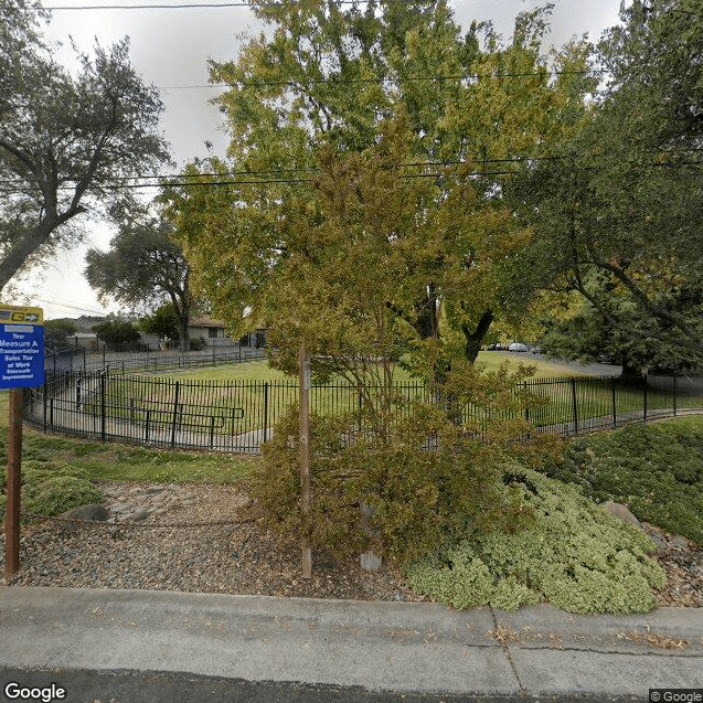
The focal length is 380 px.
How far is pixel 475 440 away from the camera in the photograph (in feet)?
13.4

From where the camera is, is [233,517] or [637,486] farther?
[637,486]

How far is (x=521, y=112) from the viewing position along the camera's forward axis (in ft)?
25.5

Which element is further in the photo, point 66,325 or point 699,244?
point 66,325

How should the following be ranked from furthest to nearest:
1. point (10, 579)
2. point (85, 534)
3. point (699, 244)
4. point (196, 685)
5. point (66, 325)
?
point (66, 325)
point (699, 244)
point (85, 534)
point (10, 579)
point (196, 685)

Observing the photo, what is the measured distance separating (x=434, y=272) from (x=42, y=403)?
499 inches

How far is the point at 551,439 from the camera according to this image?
4080 mm

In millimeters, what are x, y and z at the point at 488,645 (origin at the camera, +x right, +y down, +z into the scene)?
(1125, 2414, 3125)

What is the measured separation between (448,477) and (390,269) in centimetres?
231

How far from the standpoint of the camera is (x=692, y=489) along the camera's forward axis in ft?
20.3

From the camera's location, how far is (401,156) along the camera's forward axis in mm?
4461

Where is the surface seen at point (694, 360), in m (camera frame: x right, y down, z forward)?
(12.60, 0.32, 13.98)

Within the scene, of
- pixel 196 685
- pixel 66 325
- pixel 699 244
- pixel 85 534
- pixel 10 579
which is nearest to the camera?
pixel 196 685

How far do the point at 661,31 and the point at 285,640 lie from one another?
27.2 feet

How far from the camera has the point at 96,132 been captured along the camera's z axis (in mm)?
10826

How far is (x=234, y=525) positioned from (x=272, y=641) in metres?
1.96

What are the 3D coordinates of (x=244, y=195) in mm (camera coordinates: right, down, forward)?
(-2407, -3497, 8548)

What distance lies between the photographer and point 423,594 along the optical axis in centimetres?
371

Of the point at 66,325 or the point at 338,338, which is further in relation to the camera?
the point at 66,325

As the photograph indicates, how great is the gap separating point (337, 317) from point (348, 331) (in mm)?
236

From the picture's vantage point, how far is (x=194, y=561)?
4.18 meters

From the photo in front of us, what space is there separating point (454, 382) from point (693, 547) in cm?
387

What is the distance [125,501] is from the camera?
5.83 m
